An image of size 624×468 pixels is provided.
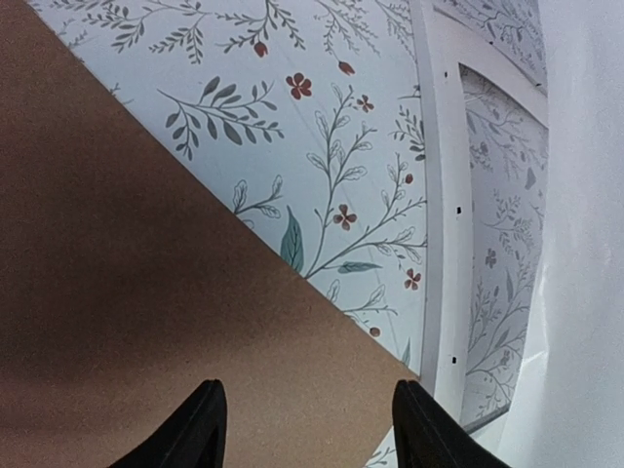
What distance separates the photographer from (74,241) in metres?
0.120

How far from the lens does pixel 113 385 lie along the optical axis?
120mm

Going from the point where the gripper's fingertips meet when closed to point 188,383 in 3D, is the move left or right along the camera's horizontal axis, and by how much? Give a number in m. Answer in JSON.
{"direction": "left", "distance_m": 0.056}

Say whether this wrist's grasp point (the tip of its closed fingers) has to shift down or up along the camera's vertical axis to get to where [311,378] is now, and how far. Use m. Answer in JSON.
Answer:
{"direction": "down", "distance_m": 0.027}

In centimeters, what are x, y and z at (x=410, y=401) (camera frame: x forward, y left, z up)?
(7.9, -2.8, -4.6)

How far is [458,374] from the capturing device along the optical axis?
20.6 cm

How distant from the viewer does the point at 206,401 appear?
78mm

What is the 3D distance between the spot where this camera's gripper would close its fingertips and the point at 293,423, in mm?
81

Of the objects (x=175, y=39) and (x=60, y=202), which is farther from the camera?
(x=175, y=39)

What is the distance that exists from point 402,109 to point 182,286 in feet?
0.577

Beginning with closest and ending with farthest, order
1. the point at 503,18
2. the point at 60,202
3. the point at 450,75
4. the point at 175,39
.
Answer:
the point at 60,202 → the point at 175,39 → the point at 450,75 → the point at 503,18

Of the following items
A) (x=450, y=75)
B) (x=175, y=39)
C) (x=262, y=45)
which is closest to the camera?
(x=175, y=39)

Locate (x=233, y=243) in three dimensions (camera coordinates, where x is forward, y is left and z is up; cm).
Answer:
(15.3, 3.5, -0.6)

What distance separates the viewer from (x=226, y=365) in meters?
0.145

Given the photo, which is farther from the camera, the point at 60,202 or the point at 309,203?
the point at 309,203

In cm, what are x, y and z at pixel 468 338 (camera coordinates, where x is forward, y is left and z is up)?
(22.3, -12.1, -8.3)

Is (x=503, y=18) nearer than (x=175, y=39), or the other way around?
(x=175, y=39)

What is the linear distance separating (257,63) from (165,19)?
0.193 feet

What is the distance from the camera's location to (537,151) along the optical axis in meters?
0.309

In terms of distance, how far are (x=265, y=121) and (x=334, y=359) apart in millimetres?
132

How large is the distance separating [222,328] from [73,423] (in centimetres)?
8.9

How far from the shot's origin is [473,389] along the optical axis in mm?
224

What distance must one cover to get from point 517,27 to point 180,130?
0.473 meters

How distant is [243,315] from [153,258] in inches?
1.93

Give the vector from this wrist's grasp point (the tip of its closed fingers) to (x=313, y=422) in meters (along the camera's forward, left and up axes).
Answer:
(0.067, -0.002, -0.054)

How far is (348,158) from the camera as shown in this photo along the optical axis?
0.187m

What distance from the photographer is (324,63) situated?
18.6 centimetres
